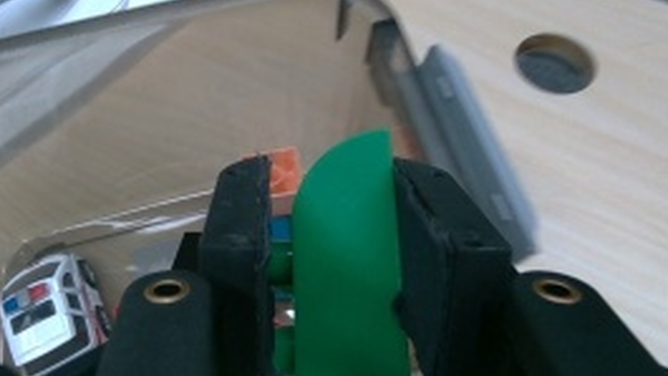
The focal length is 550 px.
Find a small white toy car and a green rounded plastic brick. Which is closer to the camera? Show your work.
Small white toy car: pixel (51, 309), depth ≈ 24.9 cm
Green rounded plastic brick: pixel (354, 362), depth ≈ 8.5 cm
Comparison: 8.5 < 24.9
Closer to the camera: green rounded plastic brick
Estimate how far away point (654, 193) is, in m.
0.299
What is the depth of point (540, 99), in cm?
33.4
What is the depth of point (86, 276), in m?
0.285
